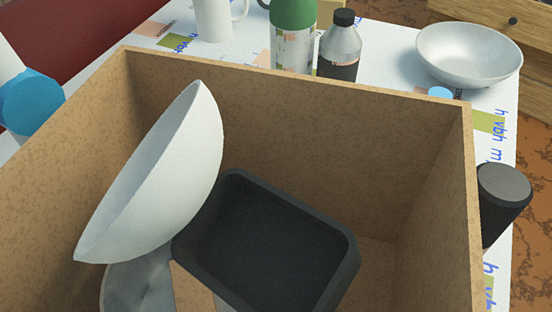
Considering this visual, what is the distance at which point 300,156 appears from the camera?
0.381m

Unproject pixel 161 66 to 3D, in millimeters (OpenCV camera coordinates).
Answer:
(-103, -81, 343)

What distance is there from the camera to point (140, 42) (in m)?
0.742

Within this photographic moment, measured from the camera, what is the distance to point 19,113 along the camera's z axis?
1.120 feet

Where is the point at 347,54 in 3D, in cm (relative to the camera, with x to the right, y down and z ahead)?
(10.2, -14.4, 53.8)

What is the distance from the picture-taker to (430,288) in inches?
10.56

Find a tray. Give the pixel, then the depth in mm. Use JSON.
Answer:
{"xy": [267, 248], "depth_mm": 265}

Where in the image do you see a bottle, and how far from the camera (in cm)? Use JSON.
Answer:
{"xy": [340, 48], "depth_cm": 53.5}

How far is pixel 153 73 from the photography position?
0.352 meters

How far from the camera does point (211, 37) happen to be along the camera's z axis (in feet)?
2.390

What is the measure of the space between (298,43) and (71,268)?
399 mm

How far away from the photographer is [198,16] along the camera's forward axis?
0.705 m

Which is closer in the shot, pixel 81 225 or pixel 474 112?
pixel 81 225

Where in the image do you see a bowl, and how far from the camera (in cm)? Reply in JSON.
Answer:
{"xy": [467, 54], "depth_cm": 69.1}

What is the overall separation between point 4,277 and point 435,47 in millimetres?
702

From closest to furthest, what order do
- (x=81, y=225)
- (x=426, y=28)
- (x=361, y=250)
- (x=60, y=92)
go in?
(x=81, y=225) < (x=60, y=92) < (x=361, y=250) < (x=426, y=28)

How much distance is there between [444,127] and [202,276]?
217 mm

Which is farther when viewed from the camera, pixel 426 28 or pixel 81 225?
pixel 426 28

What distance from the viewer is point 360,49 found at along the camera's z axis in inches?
21.64

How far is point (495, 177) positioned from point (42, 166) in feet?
1.242
